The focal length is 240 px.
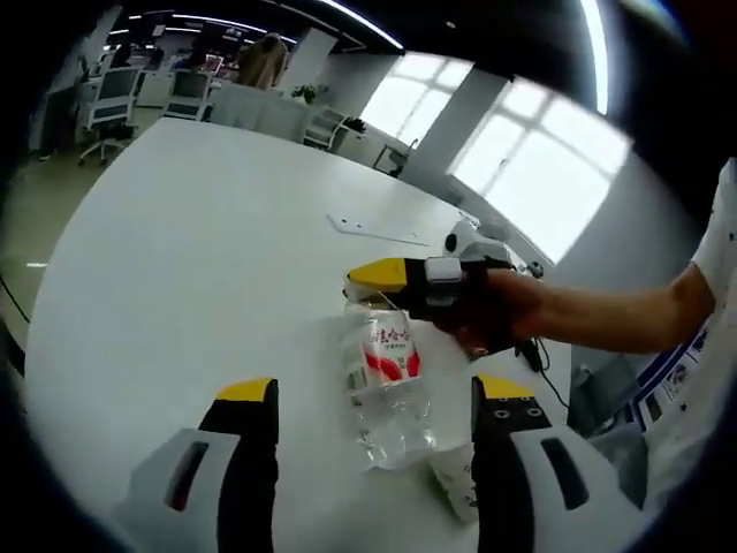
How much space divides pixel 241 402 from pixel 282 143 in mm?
864

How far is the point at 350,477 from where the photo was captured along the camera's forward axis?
13.5 cm

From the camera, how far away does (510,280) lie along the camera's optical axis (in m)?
0.218

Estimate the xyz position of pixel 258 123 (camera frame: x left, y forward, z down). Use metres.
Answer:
(0.470, 0.756, -0.604)

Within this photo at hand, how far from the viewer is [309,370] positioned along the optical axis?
19.7 cm

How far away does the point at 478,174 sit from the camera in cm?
258.0

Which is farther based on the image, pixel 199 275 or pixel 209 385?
pixel 199 275

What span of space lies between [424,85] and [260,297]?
4.244m

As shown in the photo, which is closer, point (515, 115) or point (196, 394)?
point (196, 394)

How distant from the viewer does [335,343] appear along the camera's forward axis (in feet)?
0.777

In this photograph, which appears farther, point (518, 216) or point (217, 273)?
point (518, 216)

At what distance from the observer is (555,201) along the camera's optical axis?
1938 mm

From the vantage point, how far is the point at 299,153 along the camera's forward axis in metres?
0.701

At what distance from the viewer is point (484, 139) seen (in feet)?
8.089

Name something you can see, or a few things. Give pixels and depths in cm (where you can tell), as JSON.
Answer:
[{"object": "clear plastic water bottle", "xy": [389, 380]}, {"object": "flat white power strip", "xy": [374, 228], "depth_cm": 51.7}, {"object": "white table", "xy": [196, 254], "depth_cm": 21.3}, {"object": "white paper cup", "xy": [455, 484]}]

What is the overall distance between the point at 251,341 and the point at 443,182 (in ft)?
6.352

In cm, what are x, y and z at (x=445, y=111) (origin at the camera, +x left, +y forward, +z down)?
(-97.8, 274.2, -228.4)

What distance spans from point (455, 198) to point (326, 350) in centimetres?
280.6
